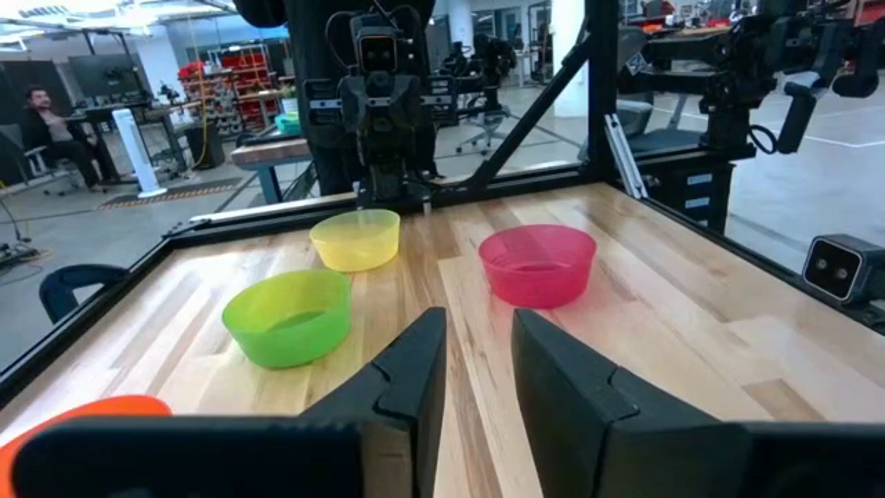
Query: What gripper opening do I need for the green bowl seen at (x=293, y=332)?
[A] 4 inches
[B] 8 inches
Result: A
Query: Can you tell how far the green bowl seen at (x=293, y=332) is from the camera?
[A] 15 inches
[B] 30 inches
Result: A
